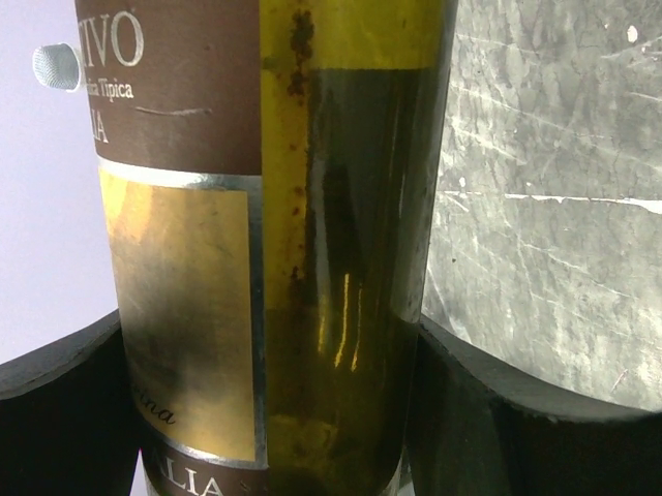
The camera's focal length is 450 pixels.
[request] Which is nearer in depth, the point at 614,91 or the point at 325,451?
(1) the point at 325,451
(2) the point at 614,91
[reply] (1) the point at 325,451
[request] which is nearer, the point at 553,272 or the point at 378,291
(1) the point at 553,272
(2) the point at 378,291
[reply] (2) the point at 378,291
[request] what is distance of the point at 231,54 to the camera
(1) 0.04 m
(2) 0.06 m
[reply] (2) 0.06 m
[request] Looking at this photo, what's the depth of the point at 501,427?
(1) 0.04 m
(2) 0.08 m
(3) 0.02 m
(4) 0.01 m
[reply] (2) 0.08 m
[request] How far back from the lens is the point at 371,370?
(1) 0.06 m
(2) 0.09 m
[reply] (2) 0.09 m
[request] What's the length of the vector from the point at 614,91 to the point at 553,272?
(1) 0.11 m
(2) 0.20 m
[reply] (1) 0.11 m
